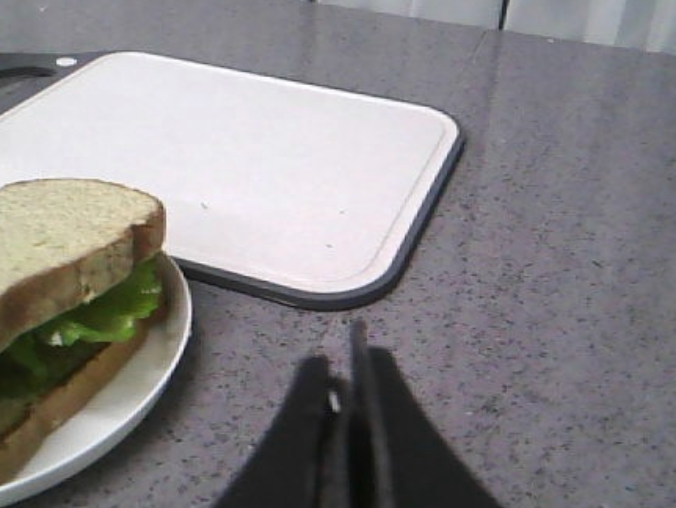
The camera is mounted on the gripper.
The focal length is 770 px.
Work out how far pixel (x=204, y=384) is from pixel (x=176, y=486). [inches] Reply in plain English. Going straight from pixel (x=204, y=384) to pixel (x=176, y=486) covers 2.1 inches.
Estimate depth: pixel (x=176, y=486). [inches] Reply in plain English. The distance from the camera to pixel (x=176, y=486) is 12.1 inches.
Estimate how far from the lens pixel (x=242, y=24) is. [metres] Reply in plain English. Pixel (x=242, y=24) lies at roughly 0.716 metres from the camera.
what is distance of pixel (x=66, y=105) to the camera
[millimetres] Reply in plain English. Pixel (x=66, y=105) sits 554 millimetres from the camera.
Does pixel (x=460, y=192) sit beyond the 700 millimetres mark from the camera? Nope
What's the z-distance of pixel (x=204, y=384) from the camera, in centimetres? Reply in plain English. From where the picture was taken, pixel (x=204, y=384) is about 35.0 centimetres away.
